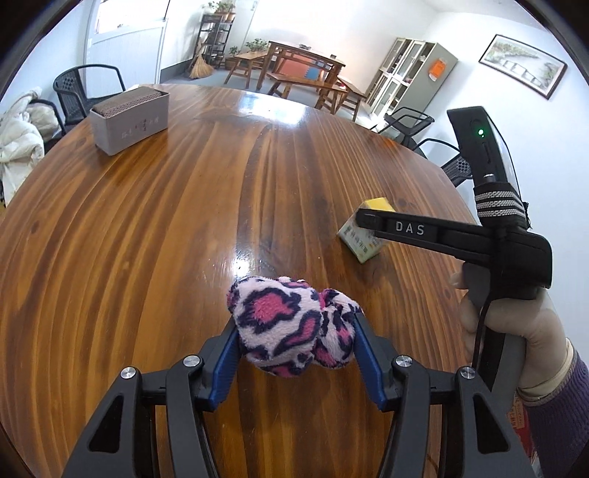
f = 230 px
Operator: Distance of the surface at (268, 187) from the lens, in inches?
Robot: About 9.9 inches from the camera.
Operator: How far away from the viewer does the surface at (284, 421) sit, in inches?
Robot: Its depth is about 5.3 inches.
Operator: How far into the scene is the surface at (220, 261), counting from the camera, in inches?
Robot: Looks like 7.4 inches.
Operator: The surface at (115, 350) closer than the surface at (428, 135)?
Robot: yes
Operator: Report the depth value at the surface at (182, 236). Give it in inches.
Robot: It's roughly 7.4 inches from the lens.
Operator: how far apart the surface at (182, 236) and the surface at (220, 261)
Give it in inches.
Robot: Around 1.8 inches, point to point.
Operator: What's the as-the-crow-flies distance from the surface at (437, 187) to the surface at (268, 187), in inches?
Robot: It comes to 17.9 inches.
Operator: How much distance separates the camera from the surface at (437, 187), in inches?
Robot: Approximately 18.6 inches.
